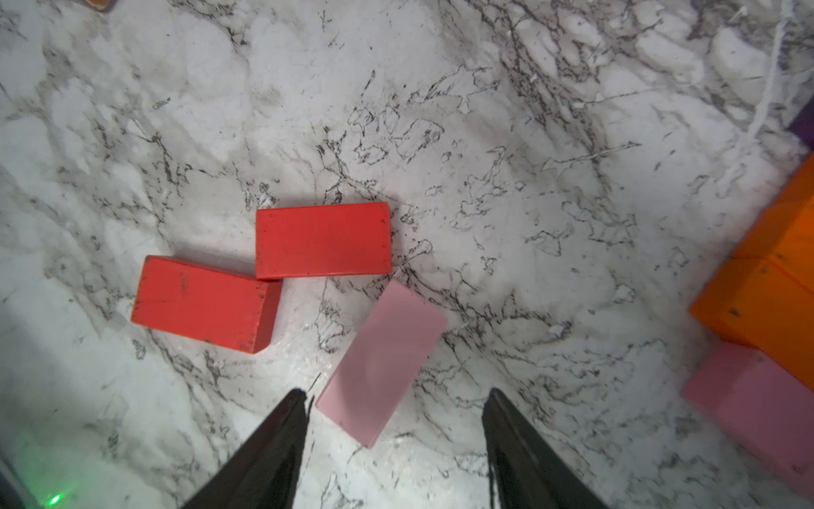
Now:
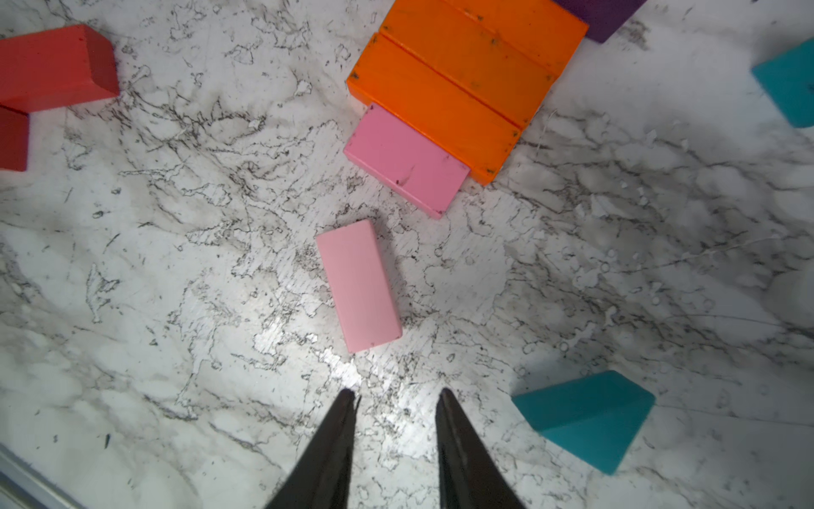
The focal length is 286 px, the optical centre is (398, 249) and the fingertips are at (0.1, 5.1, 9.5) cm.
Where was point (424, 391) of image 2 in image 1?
out of view
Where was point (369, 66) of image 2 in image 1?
[757, 303]
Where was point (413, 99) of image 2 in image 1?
out of view
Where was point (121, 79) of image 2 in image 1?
[396, 252]
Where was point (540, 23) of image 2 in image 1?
out of view
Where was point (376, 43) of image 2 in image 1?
[767, 274]
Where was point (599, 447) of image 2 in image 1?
out of view
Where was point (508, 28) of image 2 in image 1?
out of view
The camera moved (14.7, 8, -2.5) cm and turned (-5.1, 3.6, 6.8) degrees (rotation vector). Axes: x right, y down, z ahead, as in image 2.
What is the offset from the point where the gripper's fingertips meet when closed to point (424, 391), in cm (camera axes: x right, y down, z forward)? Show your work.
Same point in image 1: out of view, so can't triangulate
Depth ≈ 16.1 cm
Right of the camera ≈ 1.5 cm
Down from the camera ≈ 7.5 cm
Offset = (right, down, depth) − fingertips = (1.5, 7.5, 16.1) − (0.1, 5.1, 9.5) = (1.4, 2.4, 6.6) cm
If I closed now, would that point be between the fingertips? no
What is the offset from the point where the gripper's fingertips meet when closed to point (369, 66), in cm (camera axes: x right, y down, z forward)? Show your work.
Same point in image 1: (757, 303)
Lens distortion: small
Without the rotation = (757, 303) rotated by (5.1, -3.6, -6.8) degrees = (714, 236)
Parallax in x = 714 − 369 = 345 px
Pixels from centre = 714 − 398 = 316 px
Depth = (focal length × move right − pixels from centre × move ahead) / parallax = (286 × 14.7 − 316 × (-2.5)) / 345 = (4204.2 − (-790)) / 345 = 4994.2 / 345 = 14.5 cm
Right of the camera ≈ -1.5 cm
Down from the camera ≈ -8.6 cm
Offset = (right, down, depth) − fingertips = (-1.5, -8.6, 14.5) − (0.1, 5.1, 9.5) = (-1.6, -13.7, 5.0) cm
If I closed now, would that point be between the fingertips? no
